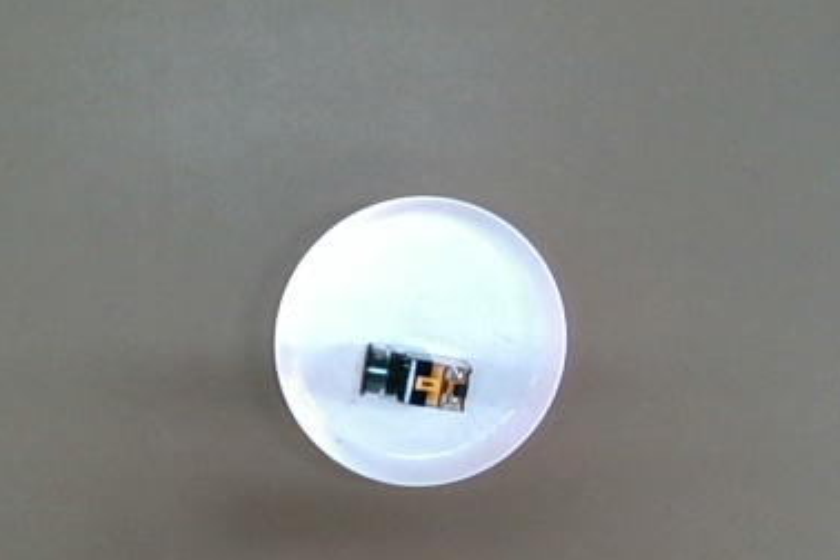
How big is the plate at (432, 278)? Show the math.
Physical span ~ 18.6 cm
Edges: (316, 445), (524, 238)
Apparent span = sqrt((524 - 316)**2 + (445 - 238)**2) = 293 px
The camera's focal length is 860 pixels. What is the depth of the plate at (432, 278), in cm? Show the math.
Distance from the camera = focal length * physical span / apparent span = 860 * 18.6 / 293 = 54.6 cm
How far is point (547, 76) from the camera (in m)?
0.529
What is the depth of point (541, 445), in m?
0.582
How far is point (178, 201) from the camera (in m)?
0.538
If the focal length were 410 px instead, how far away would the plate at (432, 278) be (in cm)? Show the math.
Distance from the camera = focal length * physical span / apparent span = 410 * 18.6 / 293 = 26.0 cm
